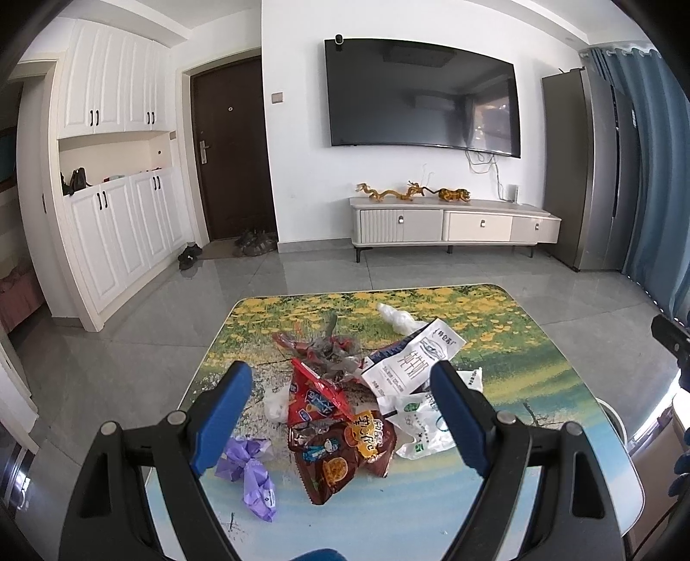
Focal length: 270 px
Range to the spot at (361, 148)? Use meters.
Its depth is about 1.73 m.
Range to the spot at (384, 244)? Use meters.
Its depth is about 1.78 m.
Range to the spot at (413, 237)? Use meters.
Its depth is about 1.75 m.
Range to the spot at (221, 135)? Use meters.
Its depth is about 2.14 m.
